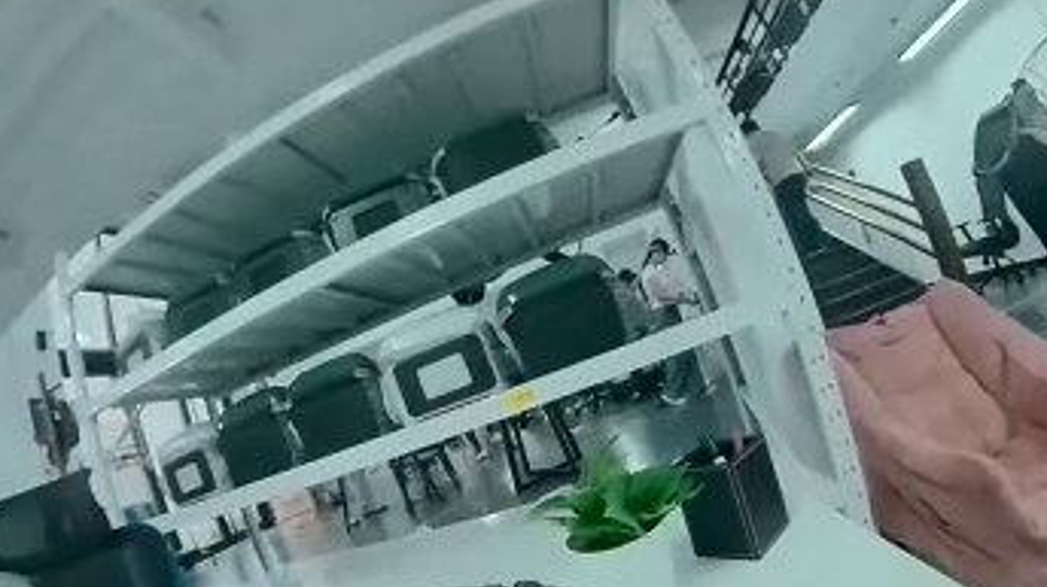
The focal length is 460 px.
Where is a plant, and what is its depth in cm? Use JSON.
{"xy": [625, 500], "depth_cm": 46.2}
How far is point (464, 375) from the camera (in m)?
1.119
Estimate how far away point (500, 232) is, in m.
1.270
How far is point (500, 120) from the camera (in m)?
1.086
